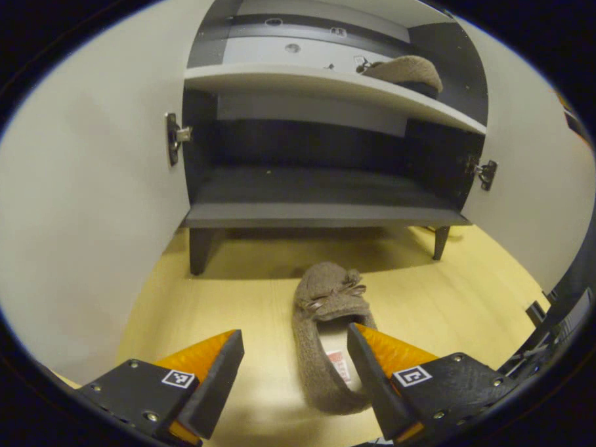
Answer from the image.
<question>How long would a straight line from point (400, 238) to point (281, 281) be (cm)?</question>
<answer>25.5 centimetres</answer>
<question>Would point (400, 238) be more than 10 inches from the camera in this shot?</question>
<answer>yes</answer>
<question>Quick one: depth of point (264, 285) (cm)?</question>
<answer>25.5 centimetres</answer>
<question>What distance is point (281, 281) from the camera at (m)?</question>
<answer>0.263 metres</answer>
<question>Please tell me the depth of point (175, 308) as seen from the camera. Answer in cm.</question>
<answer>20.3 centimetres</answer>
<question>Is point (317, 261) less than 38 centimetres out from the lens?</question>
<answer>yes</answer>
